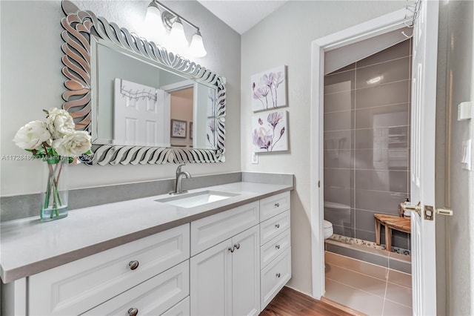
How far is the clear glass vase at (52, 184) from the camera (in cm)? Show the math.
Edge pixels: (54, 156), (53, 220)
Real size ≈ 26.6 cm
Apparent size = √((54 - 53)² + (220 - 156)²) = 64 px
Focal length ≈ 220 px
Depth = focal length · real size / apparent size = 220 · 26.6 / 64 = 91.4 cm
